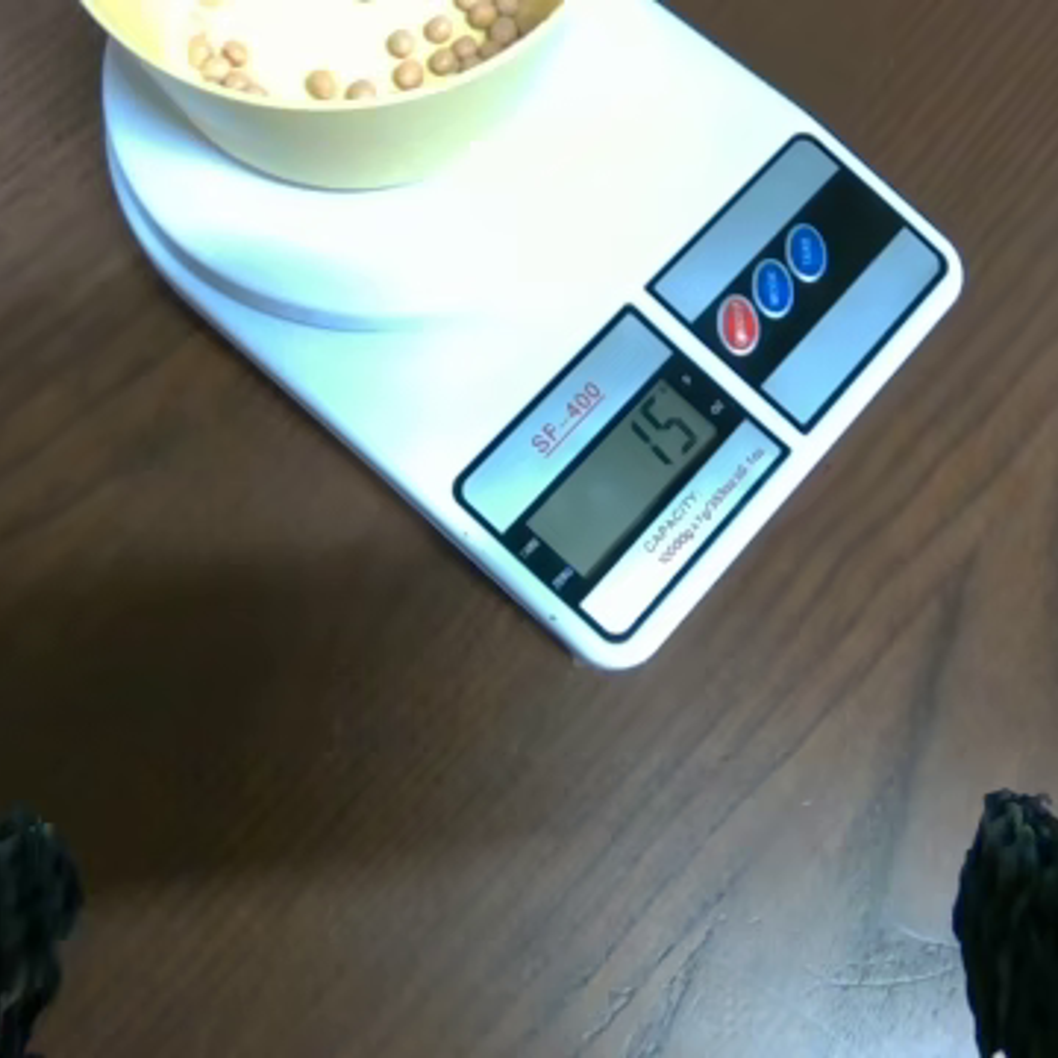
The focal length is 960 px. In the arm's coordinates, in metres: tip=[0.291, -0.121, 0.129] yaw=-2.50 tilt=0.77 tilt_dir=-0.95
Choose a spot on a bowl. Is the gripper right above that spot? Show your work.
Bowl: at (345, 145)
Going straight down, the gripper lands at: (504, 852)
Gap right in the picture ≈ -0.039 m
Gap up in the picture ≈ 0.148 m
Picture right, in the arm's axes = (cos(yaw), sin(yaw)) = (cos(-2.50), sin(-2.50)) = (-0.801, -0.598)
Picture up, in the arm's axes = (-sin(yaw), cos(yaw)) = (0.598, -0.801)
Move = gap right * picture right + gap up * picture up = -0.039 * (-0.801, -0.598) + 0.148 * (0.598, -0.801) = (0.120, -0.095) m
Target = tip + move = (0.291, -0.121) + (0.120, -0.095) = (0.411, -0.216) m
Length of the move = sqrt(0.120^2 + (-0.095)^2) = 0.153 m
Lined up (within 0.02 m)? 0.153 >= 0.02, so no
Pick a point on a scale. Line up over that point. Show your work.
Scale: at (592, 327)
Going straight down, the gripper lands at: (504, 852)
Gap right in the picture ≈ 0.018 m
Gap up in the picture ≈ 0.125 m
Picture right, in the arm's axes = (cos(yaw), sin(yaw)) = (cos(-2.50), sin(-2.50)) = (-0.801, -0.598)
Picture up, in the arm's axes = (-sin(yaw), cos(yaw)) = (0.598, -0.801)
Move = gap right * picture right + gap up * picture up = 0.018 * (-0.801, -0.598) + 0.125 * (0.598, -0.801) = (0.060, -0.111) m
Target = tip + move = (0.291, -0.121) + (0.060, -0.111) = (0.351, -0.232) m
Length of the move = sqrt(0.060^2 + (-0.111)^2) = 0.126 m
Lined up before moving (within 0.02 m)? 0.126 >= 0.02, so no
